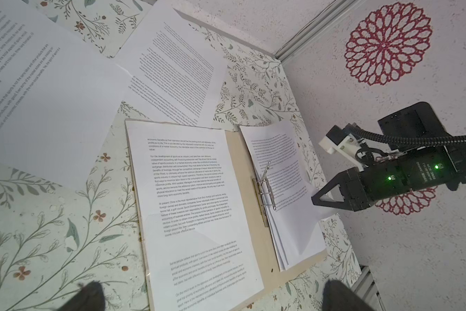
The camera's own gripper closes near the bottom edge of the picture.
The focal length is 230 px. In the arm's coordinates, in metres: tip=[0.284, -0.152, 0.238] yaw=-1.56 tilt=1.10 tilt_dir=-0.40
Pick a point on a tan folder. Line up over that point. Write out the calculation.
Tan folder: pixel (264, 246)
Where the gripper would land: (85, 296)
Offset right in the image ≈ 0.306 m
Offset up in the image ≈ 0.078 m
Image right, in the arm's axes = (cos(yaw), sin(yaw)) = (cos(-1.56), sin(-1.56)) = (0.011, -1.000)
Image up, in the arm's axes = (-sin(yaw), cos(yaw)) = (1.000, 0.011)
Move = offset right * image right + offset up * image up = 0.306 * (0.011, -1.000) + 0.078 * (1.000, 0.011) = (0.081, -0.305) m
Goal = tip + move = (0.284, -0.152) + (0.081, -0.305) = (0.365, -0.457) m
Distance to move = sqrt(0.081^2 + (-0.305)^2) = 0.316 m
Lined up before moving (within 0.02 m)? 0.316 >= 0.02, so no
